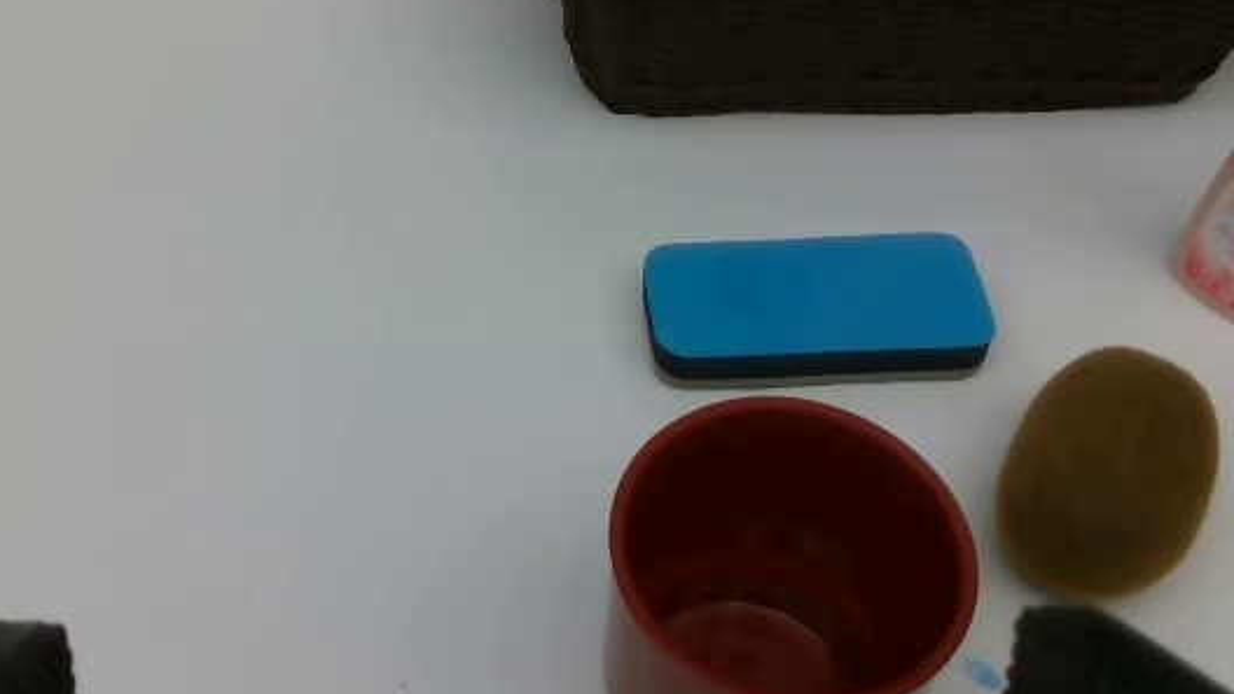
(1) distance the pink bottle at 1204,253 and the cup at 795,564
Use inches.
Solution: ~8.2 in
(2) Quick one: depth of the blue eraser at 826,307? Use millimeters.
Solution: 480 mm.
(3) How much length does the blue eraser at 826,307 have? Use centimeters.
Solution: 11.5 cm.
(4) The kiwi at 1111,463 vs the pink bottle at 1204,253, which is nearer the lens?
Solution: It looks like the kiwi is nearer.
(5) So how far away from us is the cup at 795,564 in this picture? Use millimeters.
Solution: It's about 405 mm away.
